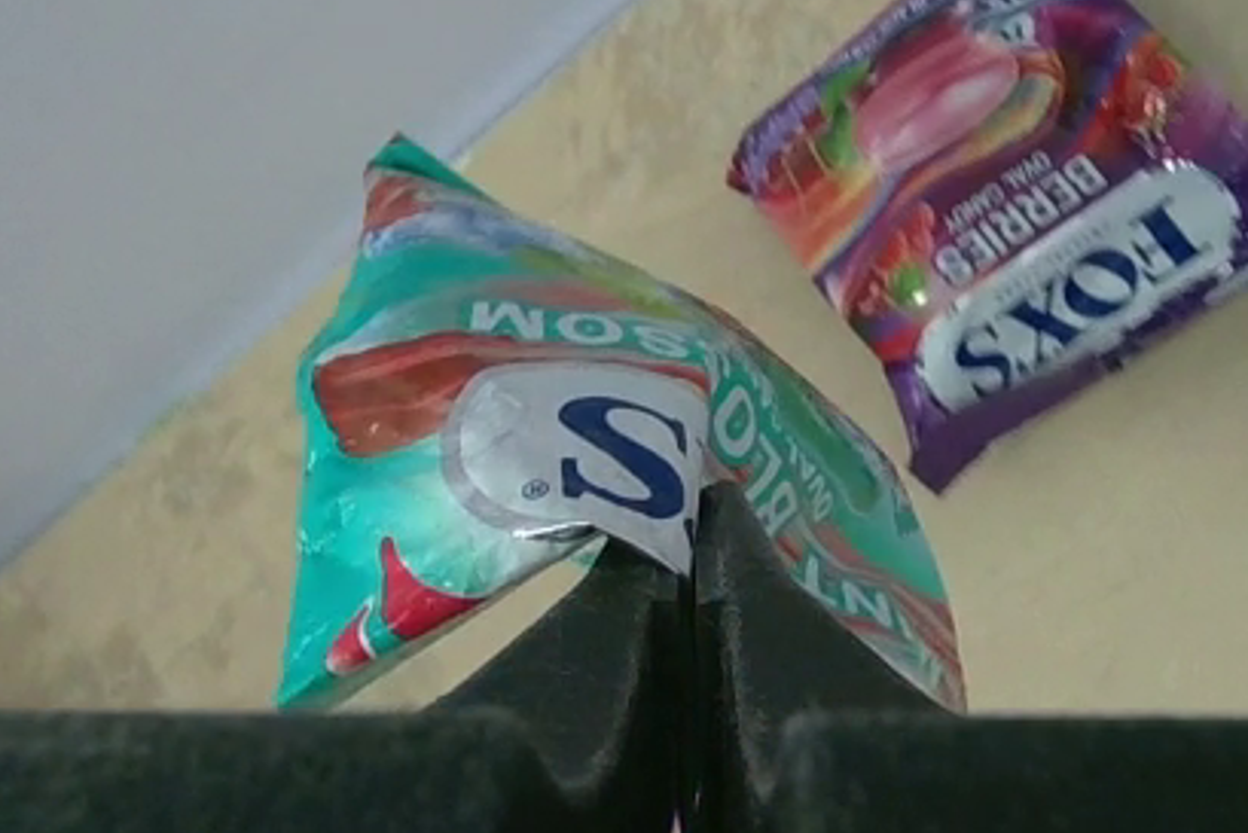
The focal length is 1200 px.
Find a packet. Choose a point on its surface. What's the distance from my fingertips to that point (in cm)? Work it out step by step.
Where the fingertips would meet: at (691, 510), depth ≈ 15.0 cm
Packet: at (1017, 190), depth ≈ 34.3 cm
Forward = object depth − fingertip depth = 34.3 − 15.0 = 19.3 cm
Right of the fingertips ≈ 9.2 cm
Down from the fingertips ≈ -7.1 cm
Distance = √(forward² + right² + down²) = √(19.3² + 9.2² + (-7.1)²) = 22.5 cm
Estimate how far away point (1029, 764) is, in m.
0.034
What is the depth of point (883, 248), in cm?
35.9
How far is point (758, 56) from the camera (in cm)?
43.8
